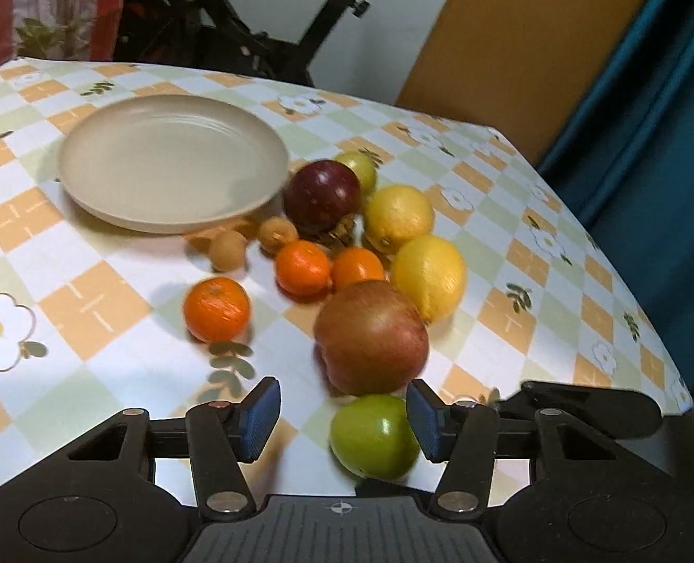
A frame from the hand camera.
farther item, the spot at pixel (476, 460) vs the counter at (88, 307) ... counter at (88, 307)
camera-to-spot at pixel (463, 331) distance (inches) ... 11
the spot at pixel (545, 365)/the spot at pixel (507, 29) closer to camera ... spot at pixel (545, 365)
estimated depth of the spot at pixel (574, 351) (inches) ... 13
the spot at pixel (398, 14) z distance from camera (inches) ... 41
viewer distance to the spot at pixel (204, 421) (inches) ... 4
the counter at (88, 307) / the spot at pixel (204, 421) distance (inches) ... 6
